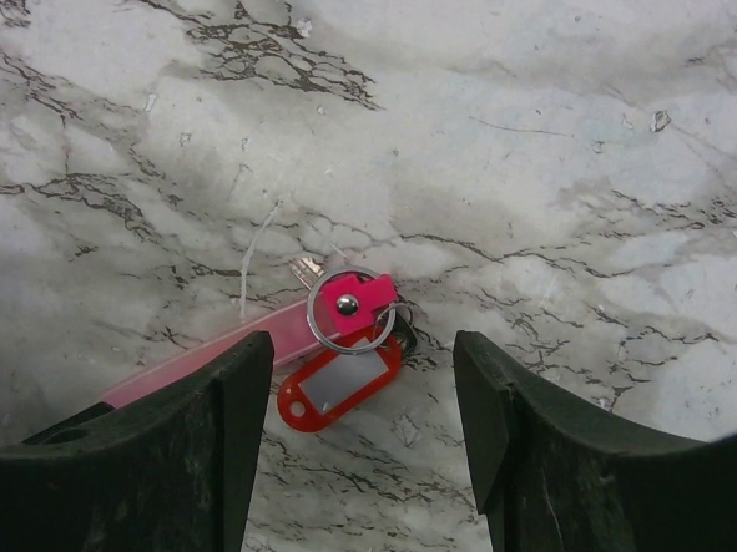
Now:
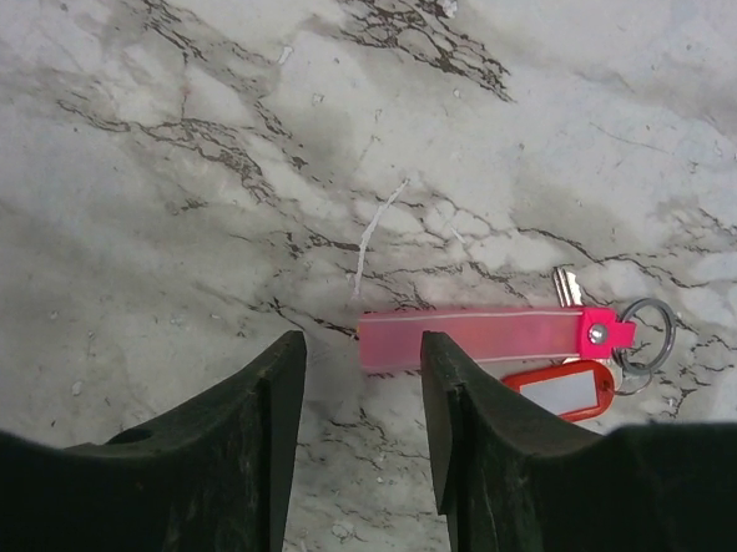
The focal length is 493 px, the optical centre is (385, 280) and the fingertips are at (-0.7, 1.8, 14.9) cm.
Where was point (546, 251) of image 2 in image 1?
[435, 255]
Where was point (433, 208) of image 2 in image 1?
[309, 226]
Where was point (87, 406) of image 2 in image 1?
[16, 436]
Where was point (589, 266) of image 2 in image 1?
[486, 265]
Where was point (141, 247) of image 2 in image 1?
[45, 293]
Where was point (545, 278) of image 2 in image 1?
[437, 283]
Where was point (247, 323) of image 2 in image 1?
[145, 352]
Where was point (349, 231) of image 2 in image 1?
[229, 258]
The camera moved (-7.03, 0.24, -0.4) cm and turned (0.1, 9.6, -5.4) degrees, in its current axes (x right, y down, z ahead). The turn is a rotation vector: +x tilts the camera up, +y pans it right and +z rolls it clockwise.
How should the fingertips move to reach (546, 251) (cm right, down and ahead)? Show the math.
Same point in image 1: (435, 255)
Lens distortion: small
Without the rotation = (435, 255) rotated by (-0.1, -9.6, 5.4) degrees = (354, 257)
Parallax in x = 354 - 546 = -192 px
Pixels from centre = 354 - 385 = -31 px
Depth = (focal length × move right - pixels from centre × move ahead) / parallax = (493 × (-7.03) - (-31) × (-0.4)) / (-192) = (-3465.79 - 12.4) / (-192) = -3478.19 / (-192) = 18.1 cm
Right of the camera = (x - centre x) × depth / focal length = (546 - 385) × 18.1 / 493 = 5.9 cm
Down from the camera = (y - centre y) × depth / focal length = (251 - 280) × 18.1 / 493 = -1.1 cm
Offset = (right, down, depth) - fingertips = (5.9, -1.1, 18.1) - (-0.7, 1.8, 14.9) = (6.6, -2.9, 3.2) cm
Would the fingertips close on that exact spot? no
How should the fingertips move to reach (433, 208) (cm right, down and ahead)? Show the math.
Same point in image 1: (309, 226)
Lens distortion: small
Without the rotation = (309, 226) rotated by (-0.1, -9.6, 5.4) degrees = (227, 214)
Parallax in x = 227 - 433 = -206 px
Pixels from centre = 227 - 385 = -158 px
Depth = (focal length × move right - pixels from centre × move ahead) / parallax = (493 × (-7.03) - (-158) × (-0.4)) / (-206) = (-3465.79 - 63.2) / (-206) = -3528.99 / (-206) = 17.1 cm
Right of the camera = (x - centre x) × depth / focal length = (433 - 385) × 17.1 / 493 = 1.7 cm
Down from the camera = (y - centre y) × depth / focal length = (208 - 280) × 17.1 / 493 = -2.5 cm
Offset = (right, down, depth) - fingertips = (1.7, -2.5, 17.1) - (-0.7, 1.8, 14.9) = (2.4, -4.3, 2.2) cm
Would the fingertips close on that exact spot? no
